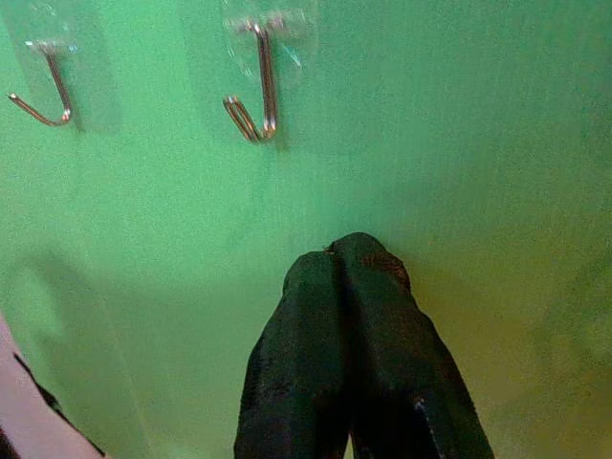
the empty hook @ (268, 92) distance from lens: 9.1 cm
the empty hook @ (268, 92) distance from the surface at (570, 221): 7.1 cm
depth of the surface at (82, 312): 20.7 cm
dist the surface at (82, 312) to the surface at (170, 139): 14.1 cm
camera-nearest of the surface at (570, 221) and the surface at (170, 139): The surface at (570, 221)
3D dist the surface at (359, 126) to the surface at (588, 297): 6.3 cm
